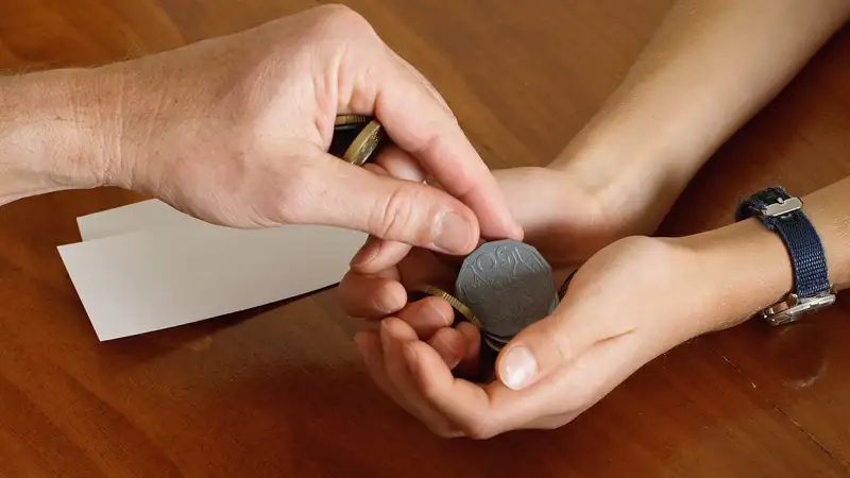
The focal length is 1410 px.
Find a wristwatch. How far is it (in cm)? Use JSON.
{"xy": [799, 253], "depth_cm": 45.2}
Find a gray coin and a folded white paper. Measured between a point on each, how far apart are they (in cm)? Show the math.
Gray coin: at (506, 286), depth ≈ 44.9 cm
Folded white paper: at (192, 267), depth ≈ 47.6 cm
Gap in the image plane ≈ 10.5 cm
Depth gap = 47.6 - 44.9 = 2.7 cm
Distance = √(gap in the image plane² + depth gap²) = √(10.5² + 2.7²) = 10.8 cm
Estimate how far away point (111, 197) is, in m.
0.492
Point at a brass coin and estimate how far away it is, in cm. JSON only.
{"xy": [451, 302], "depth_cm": 43.9}
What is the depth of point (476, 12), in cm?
53.1
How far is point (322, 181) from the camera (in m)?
0.403
